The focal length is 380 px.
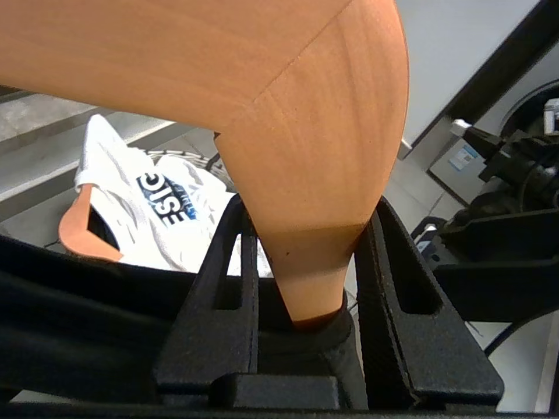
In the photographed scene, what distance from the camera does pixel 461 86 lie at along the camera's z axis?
135.0cm

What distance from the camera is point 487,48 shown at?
48.77 inches

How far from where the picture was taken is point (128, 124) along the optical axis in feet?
3.488

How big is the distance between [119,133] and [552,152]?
1008 mm

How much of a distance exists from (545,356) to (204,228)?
4.379ft

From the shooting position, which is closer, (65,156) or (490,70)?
(65,156)

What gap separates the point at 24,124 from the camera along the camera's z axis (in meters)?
0.808

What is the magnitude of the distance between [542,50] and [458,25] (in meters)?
0.259

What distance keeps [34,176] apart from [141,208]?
1.312ft

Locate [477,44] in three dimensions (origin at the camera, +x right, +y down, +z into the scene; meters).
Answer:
(0.645, -0.539, 1.251)

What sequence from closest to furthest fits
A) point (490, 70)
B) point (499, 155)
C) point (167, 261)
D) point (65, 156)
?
point (499, 155) < point (167, 261) < point (65, 156) < point (490, 70)

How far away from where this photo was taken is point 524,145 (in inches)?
20.48

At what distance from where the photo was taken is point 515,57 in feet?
4.041

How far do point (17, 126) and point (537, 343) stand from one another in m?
1.725

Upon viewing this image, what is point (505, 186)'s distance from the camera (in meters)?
0.547

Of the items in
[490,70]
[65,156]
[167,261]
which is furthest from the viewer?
[490,70]

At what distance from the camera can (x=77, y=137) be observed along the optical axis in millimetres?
932

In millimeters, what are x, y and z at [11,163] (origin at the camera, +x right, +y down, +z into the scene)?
(-599, -102, 834)

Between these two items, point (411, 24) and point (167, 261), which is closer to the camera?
point (167, 261)

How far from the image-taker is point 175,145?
1284 mm

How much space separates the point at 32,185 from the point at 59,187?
9.5cm

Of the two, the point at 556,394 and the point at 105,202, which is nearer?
the point at 105,202

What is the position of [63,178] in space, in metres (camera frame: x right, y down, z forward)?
(-0.579, -0.082, 1.007)
